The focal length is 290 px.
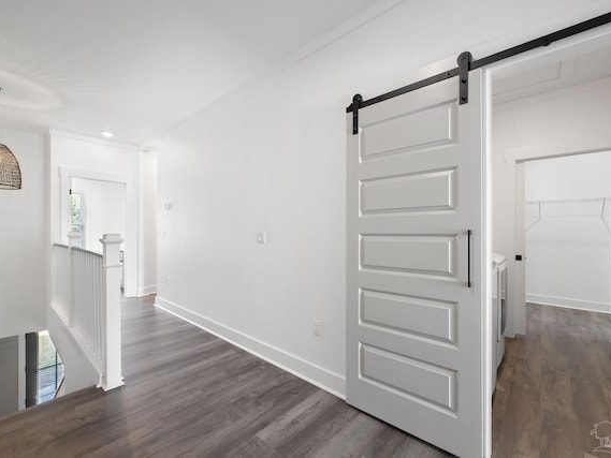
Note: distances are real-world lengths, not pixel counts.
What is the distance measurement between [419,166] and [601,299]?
15.9ft

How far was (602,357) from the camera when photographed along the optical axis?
273cm

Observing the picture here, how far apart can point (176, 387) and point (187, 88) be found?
2925 millimetres

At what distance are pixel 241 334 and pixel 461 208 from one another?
2476mm

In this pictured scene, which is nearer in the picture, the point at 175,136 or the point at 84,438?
the point at 84,438

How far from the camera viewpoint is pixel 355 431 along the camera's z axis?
1.77 meters

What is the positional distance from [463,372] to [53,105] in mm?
4950

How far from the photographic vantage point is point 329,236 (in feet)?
7.40

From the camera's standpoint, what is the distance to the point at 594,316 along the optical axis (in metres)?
4.06

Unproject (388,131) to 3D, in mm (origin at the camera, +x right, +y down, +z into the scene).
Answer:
(527, -622, 1813)

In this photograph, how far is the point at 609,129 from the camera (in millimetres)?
2786

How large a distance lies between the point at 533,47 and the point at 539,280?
15.9 ft

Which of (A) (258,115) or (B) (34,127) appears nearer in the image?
(A) (258,115)

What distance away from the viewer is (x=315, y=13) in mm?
2029

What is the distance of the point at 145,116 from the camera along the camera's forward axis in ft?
12.7

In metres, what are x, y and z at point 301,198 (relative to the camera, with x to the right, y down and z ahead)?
(-0.04, -0.26, 2.44)

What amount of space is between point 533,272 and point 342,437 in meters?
4.90

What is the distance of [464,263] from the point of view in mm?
1515

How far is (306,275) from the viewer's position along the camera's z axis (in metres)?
2.42

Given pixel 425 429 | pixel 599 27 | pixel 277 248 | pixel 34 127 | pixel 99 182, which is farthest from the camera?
pixel 99 182

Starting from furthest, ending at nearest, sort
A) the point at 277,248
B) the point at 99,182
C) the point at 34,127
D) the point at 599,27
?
the point at 99,182
the point at 34,127
the point at 277,248
the point at 599,27

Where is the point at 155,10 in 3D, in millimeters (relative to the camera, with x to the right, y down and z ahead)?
(-1041, -1519, 1986)

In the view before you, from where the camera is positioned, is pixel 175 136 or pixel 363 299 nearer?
pixel 363 299
